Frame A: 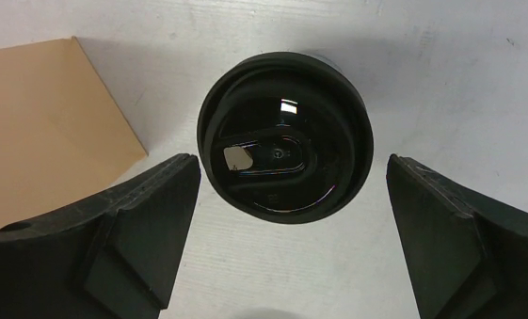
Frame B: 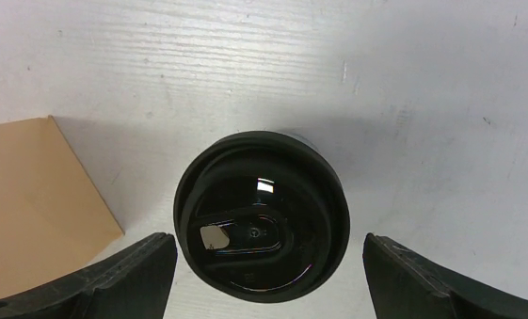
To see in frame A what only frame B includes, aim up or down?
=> up
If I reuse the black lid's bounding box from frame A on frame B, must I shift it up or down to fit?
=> down
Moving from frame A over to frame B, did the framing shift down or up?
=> up
